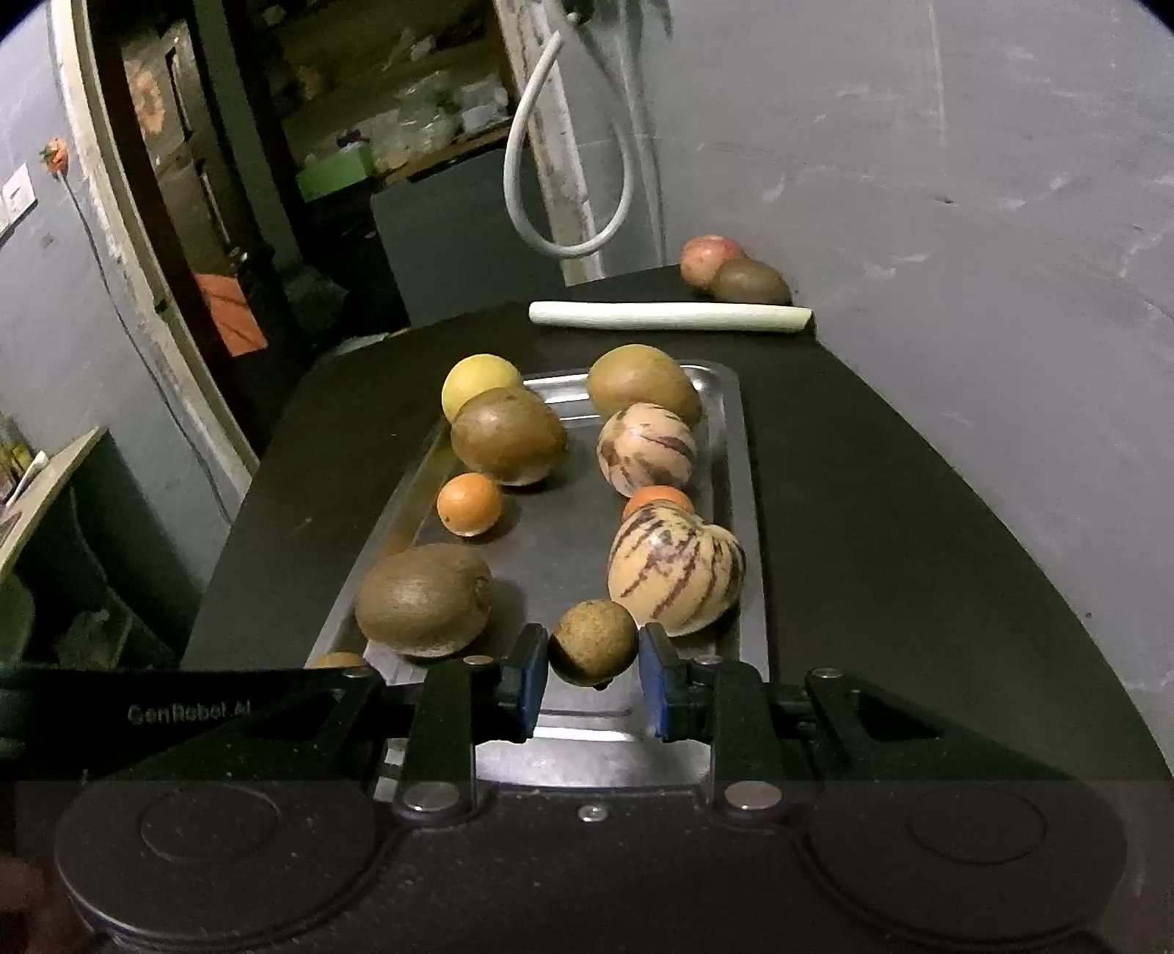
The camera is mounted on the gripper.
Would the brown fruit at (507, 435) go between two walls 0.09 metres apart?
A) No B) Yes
B)
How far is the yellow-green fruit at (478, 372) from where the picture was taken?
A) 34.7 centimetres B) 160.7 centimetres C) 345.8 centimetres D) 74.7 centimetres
A)
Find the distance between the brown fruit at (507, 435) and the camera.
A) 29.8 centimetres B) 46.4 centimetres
A)
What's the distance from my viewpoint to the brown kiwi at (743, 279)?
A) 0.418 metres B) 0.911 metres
A)
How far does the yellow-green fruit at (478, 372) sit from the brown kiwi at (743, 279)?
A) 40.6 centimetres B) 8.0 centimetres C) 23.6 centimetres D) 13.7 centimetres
C)
